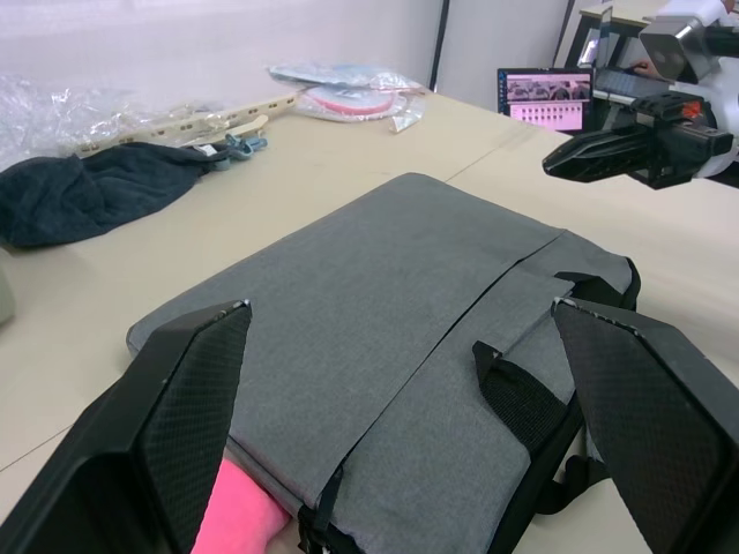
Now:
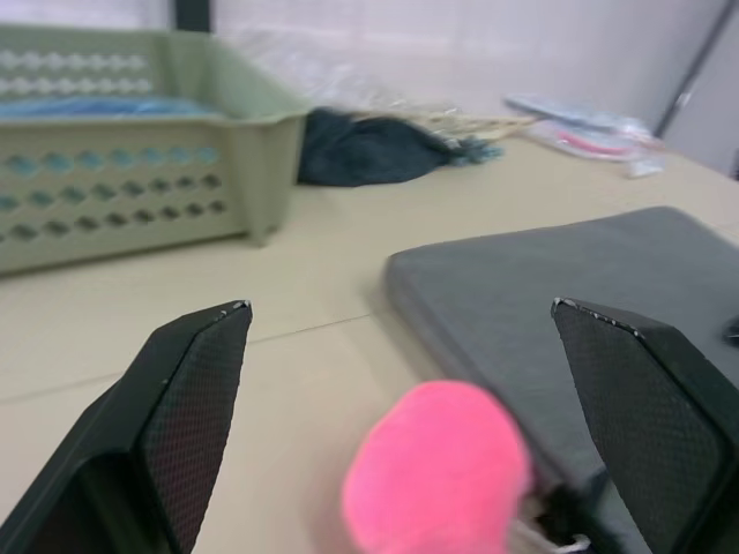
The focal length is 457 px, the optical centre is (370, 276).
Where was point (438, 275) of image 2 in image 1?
hidden
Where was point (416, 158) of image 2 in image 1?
[170, 179]
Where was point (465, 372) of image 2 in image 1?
hidden
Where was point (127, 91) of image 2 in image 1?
out of view
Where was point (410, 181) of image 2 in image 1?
[171, 205]
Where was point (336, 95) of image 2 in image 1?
[56, 131]
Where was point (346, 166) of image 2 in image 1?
[88, 213]
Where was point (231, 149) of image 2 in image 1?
out of view
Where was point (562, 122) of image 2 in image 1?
[325, 91]
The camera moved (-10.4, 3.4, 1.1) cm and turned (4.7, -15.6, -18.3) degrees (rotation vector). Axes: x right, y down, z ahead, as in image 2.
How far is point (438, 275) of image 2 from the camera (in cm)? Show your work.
Match in image 1: hidden, so can't triangulate
Depth by eye: about 34.6 cm
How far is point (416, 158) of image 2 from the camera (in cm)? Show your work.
Match in image 1: (170, 179)
Lens distortion: small
Corrected for the turn = (170, 179) rotated by (-4.7, 15.6, 18.3) degrees = (336, 188)
Shift in x = 336 - 416 = -80 px
Pixels from centre = 336 - 370 = -34 px
Depth = (focal length * move right - pixels from centre * move ahead) / shift = (457 * (-10.4) - (-34) * 1.1) / (-80) = (-4752.8 - (-37.4)) / (-80) = -4715.4 / (-80) = 58.9 cm
